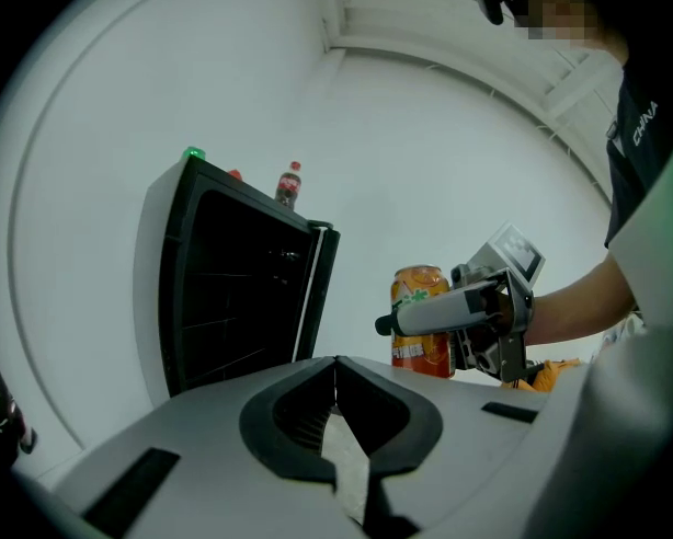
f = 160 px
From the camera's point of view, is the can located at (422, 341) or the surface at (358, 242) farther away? the surface at (358, 242)
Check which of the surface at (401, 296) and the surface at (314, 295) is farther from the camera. the surface at (314, 295)
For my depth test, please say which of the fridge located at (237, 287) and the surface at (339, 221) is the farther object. the surface at (339, 221)
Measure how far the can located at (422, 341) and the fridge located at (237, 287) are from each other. 62.7 cm
